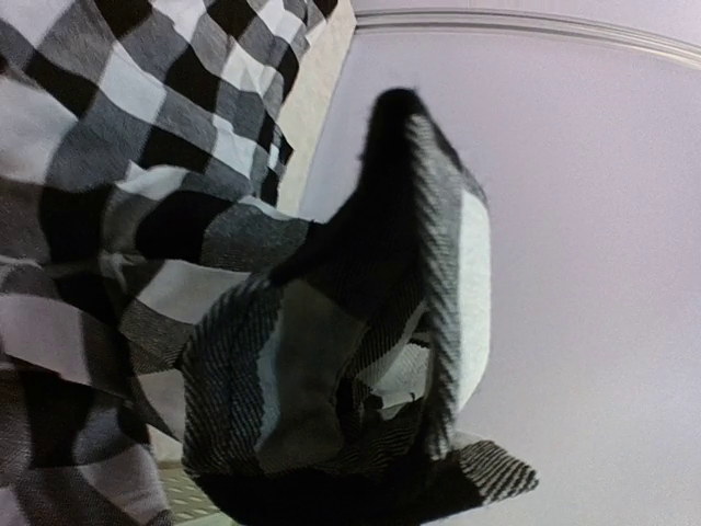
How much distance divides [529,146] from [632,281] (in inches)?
7.49

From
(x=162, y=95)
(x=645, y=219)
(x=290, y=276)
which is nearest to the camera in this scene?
(x=290, y=276)

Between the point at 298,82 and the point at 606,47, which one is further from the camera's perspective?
the point at 606,47

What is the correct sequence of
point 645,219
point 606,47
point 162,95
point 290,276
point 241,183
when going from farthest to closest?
1. point 606,47
2. point 645,219
3. point 241,183
4. point 162,95
5. point 290,276

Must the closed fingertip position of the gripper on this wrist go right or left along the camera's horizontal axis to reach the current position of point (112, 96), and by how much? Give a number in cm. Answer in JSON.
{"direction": "left", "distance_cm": 12.2}

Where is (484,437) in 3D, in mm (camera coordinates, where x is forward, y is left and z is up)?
(299, -120, -159)

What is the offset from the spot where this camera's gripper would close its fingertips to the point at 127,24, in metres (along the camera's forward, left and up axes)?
(0.055, 0.123, 0.181)

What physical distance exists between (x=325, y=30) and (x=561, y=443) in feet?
1.684

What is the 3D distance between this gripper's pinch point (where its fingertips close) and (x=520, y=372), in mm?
272

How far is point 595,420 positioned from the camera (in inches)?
10.87

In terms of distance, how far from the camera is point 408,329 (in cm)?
8.1

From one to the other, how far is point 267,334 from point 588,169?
1.381ft

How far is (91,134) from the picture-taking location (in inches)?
5.39

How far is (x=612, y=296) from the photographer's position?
30.9cm

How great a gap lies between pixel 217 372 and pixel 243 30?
267mm

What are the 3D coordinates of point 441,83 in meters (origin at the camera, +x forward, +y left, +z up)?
(0.446, -0.118, 0.234)

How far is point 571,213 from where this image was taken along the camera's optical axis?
348 mm

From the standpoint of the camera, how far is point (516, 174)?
37.8cm

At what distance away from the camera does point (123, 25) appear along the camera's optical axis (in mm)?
146

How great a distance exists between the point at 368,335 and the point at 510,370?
286mm

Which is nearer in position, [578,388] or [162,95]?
[162,95]

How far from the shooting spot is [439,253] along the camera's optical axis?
2.23 inches

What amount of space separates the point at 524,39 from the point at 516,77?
9.1cm

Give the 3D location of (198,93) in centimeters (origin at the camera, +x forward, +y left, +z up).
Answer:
(20.6, 9.7, 10.6)

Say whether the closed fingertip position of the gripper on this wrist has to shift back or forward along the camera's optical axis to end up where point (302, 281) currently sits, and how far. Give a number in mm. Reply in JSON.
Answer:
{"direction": "back", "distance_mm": 20}

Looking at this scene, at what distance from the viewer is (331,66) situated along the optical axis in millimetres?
428

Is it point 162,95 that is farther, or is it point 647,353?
point 647,353
